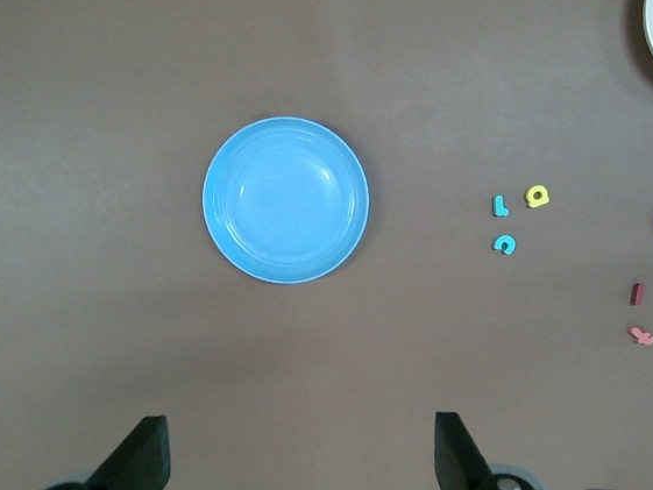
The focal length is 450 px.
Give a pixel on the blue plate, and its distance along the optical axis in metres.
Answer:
[285,199], 0.553 metres

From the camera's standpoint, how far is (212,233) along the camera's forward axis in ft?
1.77

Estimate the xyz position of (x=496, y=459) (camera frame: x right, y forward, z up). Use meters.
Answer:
(0.231, 0.599, -0.291)

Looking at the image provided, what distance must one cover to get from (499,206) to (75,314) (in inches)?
21.92

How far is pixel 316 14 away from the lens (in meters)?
0.53

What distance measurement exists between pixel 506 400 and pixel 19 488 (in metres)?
0.67

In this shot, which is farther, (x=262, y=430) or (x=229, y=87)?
(x=262, y=430)

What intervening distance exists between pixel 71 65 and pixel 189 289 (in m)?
0.30

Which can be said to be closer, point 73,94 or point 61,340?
point 73,94

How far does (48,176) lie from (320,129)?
1.122ft

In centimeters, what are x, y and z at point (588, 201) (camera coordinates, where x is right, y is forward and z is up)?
(32.7, 55.6, 5.4)

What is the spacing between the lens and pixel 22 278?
0.58 m

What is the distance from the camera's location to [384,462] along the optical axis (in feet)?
1.97

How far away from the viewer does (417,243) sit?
56.5 cm

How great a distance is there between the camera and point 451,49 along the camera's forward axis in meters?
0.54

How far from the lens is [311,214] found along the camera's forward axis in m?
0.55

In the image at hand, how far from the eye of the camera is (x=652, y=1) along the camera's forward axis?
1.682ft
